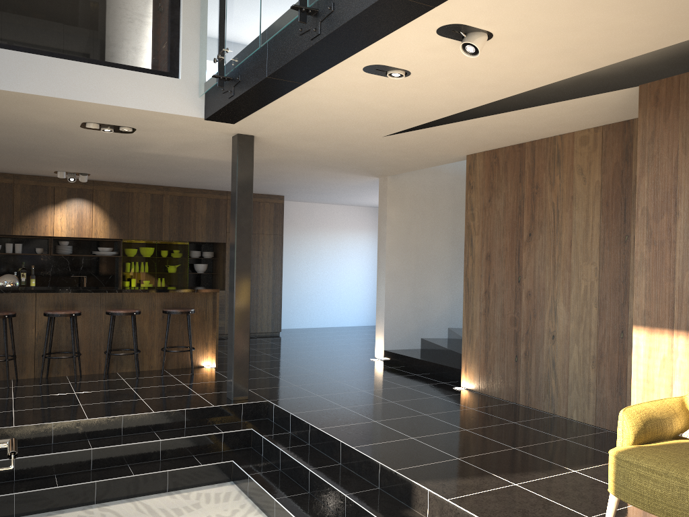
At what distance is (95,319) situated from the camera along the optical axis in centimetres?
724

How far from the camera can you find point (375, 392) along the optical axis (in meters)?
6.54

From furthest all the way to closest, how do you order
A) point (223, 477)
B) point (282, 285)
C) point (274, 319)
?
point (282, 285)
point (274, 319)
point (223, 477)

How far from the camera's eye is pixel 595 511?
348 centimetres

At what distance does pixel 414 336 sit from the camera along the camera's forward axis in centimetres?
891

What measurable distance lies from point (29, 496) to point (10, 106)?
3.20 m

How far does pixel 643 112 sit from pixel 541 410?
3051 millimetres

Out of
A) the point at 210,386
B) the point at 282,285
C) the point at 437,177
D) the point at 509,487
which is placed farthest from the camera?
the point at 282,285

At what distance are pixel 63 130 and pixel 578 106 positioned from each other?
490 cm

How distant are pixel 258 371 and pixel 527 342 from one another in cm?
340

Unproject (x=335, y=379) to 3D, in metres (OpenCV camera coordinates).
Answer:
(-0.11, 1.37, 7.25)

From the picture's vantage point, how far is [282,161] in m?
7.65

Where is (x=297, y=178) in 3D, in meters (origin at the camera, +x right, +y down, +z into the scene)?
(-0.72, -1.35, 9.17)

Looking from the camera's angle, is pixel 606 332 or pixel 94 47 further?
pixel 94 47

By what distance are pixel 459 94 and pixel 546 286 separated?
2.32 metres

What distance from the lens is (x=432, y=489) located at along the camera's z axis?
376 centimetres

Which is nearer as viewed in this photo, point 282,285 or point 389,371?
point 389,371

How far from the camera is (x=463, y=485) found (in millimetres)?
3835

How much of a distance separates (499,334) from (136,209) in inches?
263

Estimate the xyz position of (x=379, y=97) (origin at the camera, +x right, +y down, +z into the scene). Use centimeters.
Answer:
(27, -130, 459)

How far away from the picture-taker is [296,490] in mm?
4636

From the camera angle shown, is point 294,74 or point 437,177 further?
point 437,177

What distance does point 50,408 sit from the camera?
5.54m
